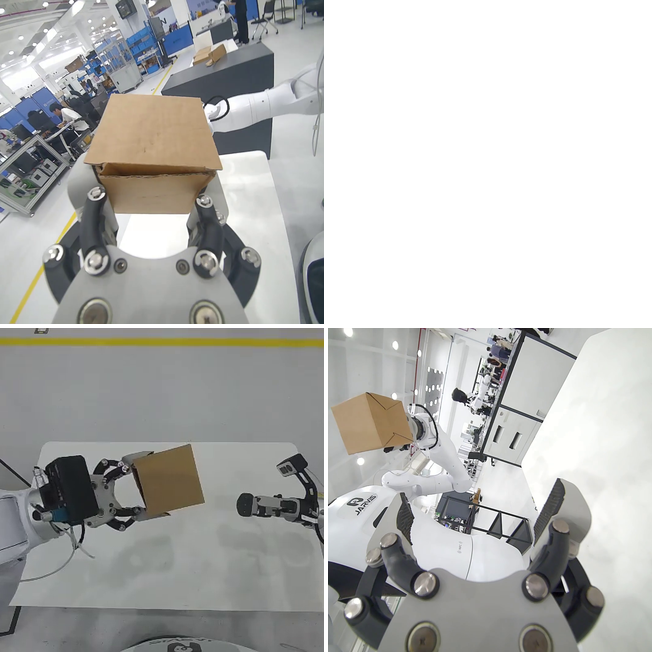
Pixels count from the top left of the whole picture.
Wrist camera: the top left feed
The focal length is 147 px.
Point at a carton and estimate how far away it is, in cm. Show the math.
Pixel: (150, 143)
Opposite edges: (86, 153), (218, 155)
Size in pixels = sqrt((218 - 86)^2 + (155 - 153)^2) = 132 px
Physical size: about 8.4 cm
Depth = focal length * physical size / size in pixels = 147 * 8.4 / 132 = 9.4 cm
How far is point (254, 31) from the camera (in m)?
3.84
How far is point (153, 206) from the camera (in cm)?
12.5
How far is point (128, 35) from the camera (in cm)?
585.4
